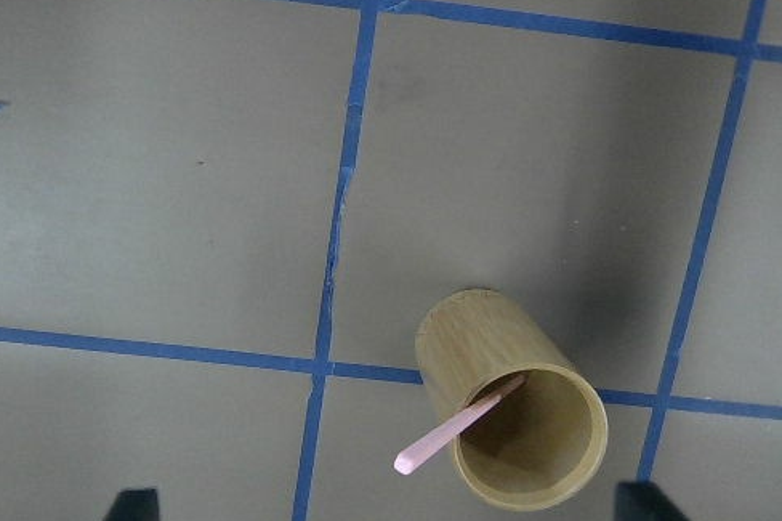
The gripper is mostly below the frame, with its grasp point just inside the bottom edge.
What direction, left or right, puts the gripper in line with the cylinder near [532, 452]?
right
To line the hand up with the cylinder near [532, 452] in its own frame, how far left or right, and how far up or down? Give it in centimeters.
right: 10.4 centimeters / down: 9.7 centimeters
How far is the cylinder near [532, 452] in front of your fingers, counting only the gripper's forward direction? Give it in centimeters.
25.6 centimeters
